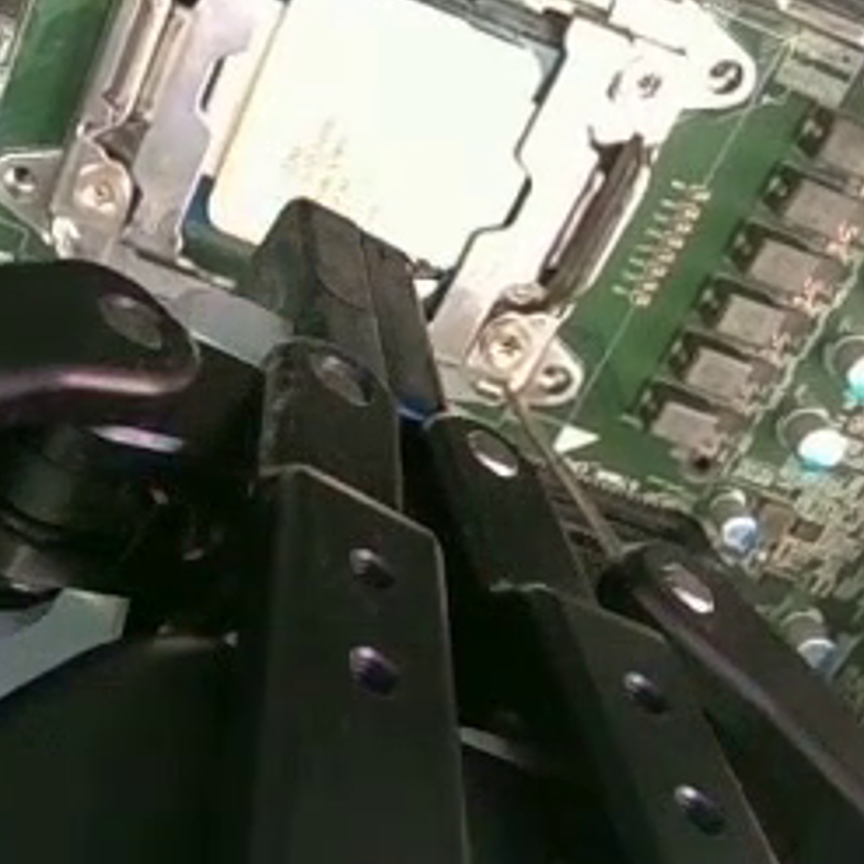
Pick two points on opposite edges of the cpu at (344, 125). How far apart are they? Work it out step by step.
Actual size ≈ 4.5 cm
Opposite edges: (245, 90), (519, 187)
Size in the image = √((519 - 245)² + (187 - 90)²) = 291 px
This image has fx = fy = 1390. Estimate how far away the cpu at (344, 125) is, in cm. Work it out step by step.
Distance from the camera = focal length × actual size / size in the image = 1390 × 4.5 / 291 = 21.5 cm
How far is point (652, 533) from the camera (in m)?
0.244
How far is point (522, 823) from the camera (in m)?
0.086
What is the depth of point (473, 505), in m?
0.118
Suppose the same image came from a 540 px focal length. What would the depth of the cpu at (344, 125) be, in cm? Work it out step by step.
Distance from the camera = focal length × actual size / size in the image = 540 × 4.5 / 291 = 8.4 cm
